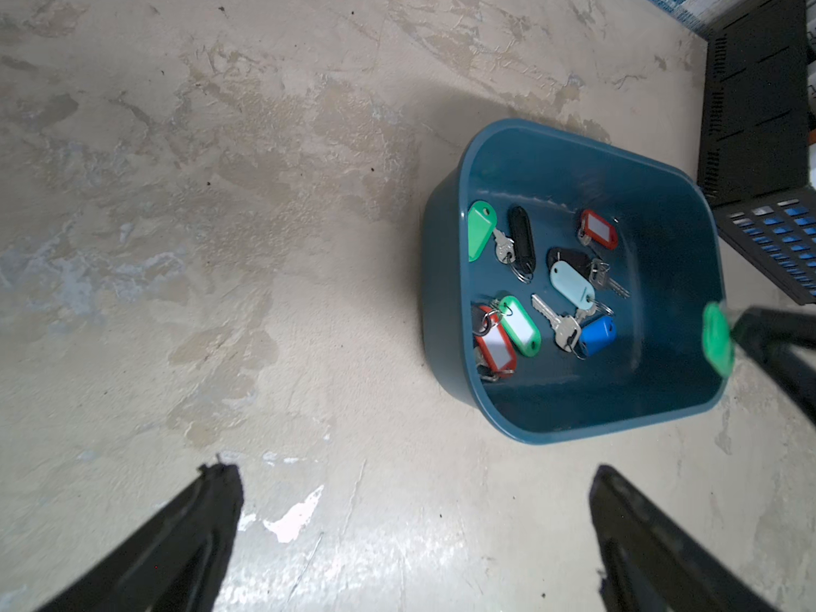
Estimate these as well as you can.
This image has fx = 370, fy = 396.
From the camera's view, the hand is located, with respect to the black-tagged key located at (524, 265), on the left.
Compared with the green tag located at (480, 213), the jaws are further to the left in the image.
